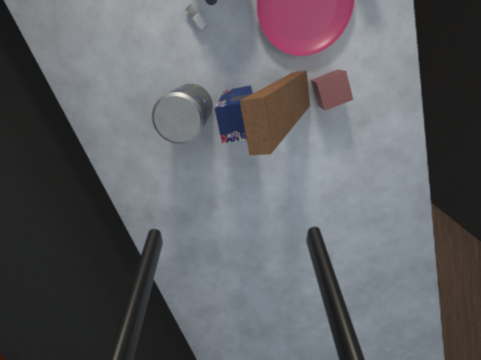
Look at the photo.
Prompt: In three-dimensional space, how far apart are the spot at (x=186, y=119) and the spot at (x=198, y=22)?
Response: 0.16 metres

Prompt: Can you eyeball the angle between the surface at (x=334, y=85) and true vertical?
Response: 90°

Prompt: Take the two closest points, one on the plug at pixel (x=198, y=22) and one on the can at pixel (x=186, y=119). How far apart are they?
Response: 0.08 metres

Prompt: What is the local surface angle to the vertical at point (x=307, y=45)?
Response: 66°

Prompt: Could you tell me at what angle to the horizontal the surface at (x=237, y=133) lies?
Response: 0°

